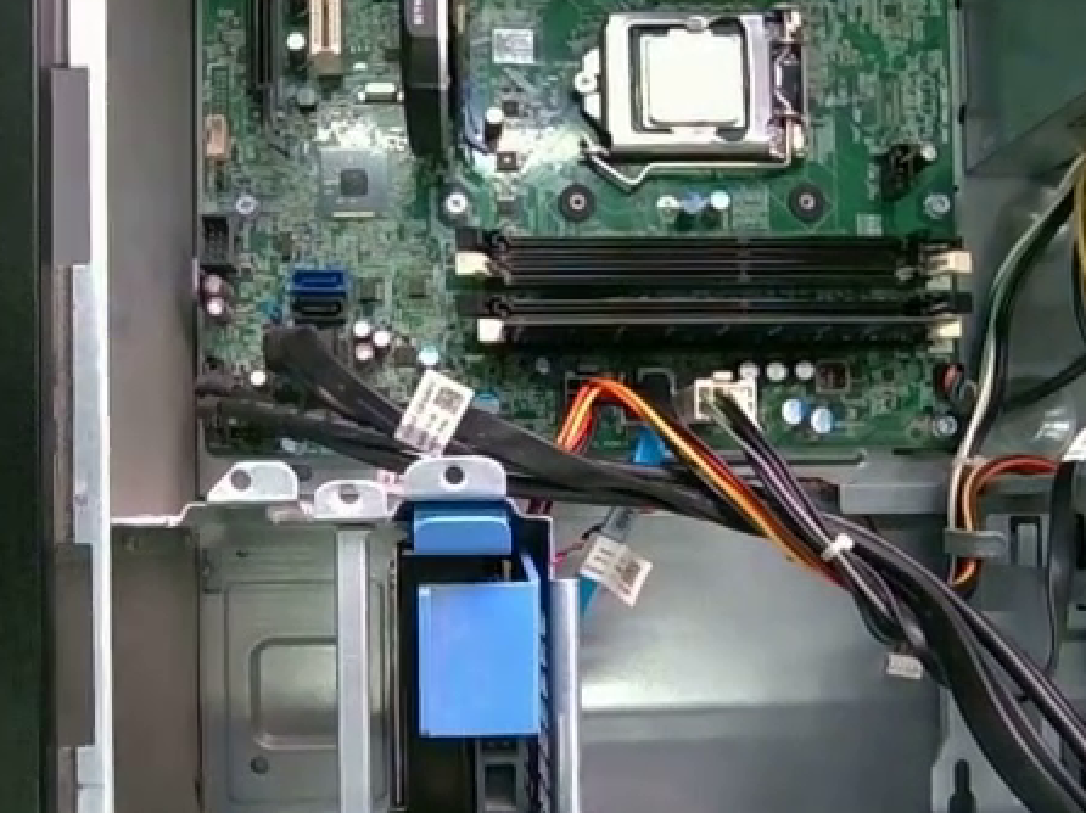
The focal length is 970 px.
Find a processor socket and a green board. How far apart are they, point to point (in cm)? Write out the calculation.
Processor socket: pixel (683, 91), depth ≈ 30.6 cm
Green board: pixel (325, 178), depth ≈ 30.5 cm
Gap across the image ≈ 11.8 cm
Depth gap = 30.6 - 30.5 = 0.1 cm
Straight-line distance = sqrt(gap across the image^2 + depth gap^2) = sqrt(11.8^2 + 0.1^2) = 11.8 cm
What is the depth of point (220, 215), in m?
0.299
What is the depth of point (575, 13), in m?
0.310
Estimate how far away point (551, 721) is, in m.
0.175
